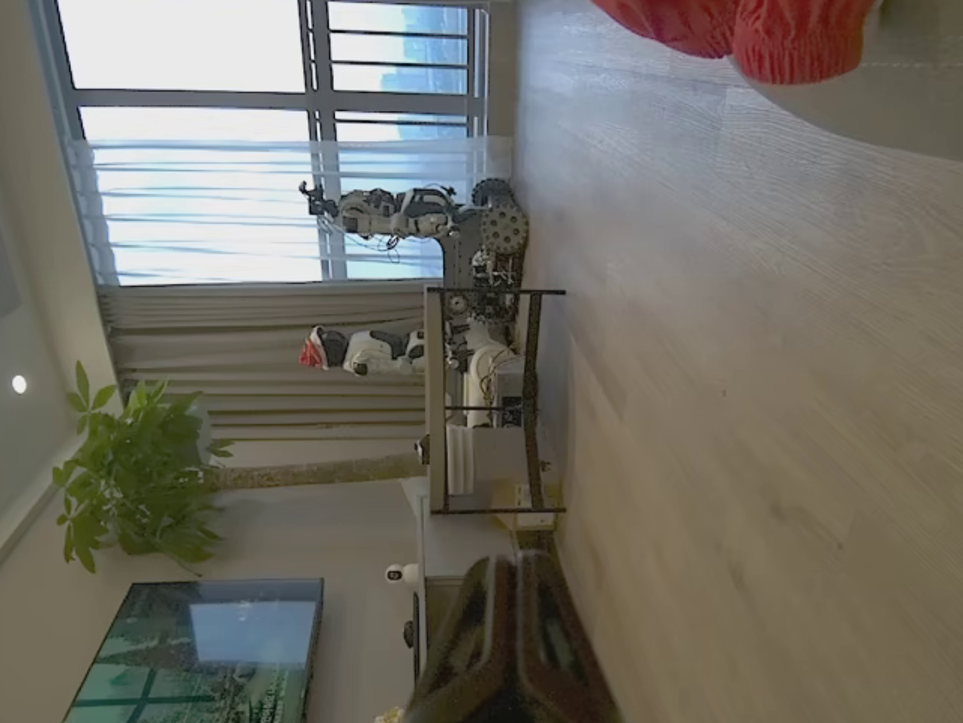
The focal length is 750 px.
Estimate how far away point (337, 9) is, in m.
3.386
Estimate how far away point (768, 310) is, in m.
1.058
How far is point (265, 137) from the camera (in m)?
3.627
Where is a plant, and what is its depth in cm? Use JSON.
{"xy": [138, 474], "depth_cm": 340.2}
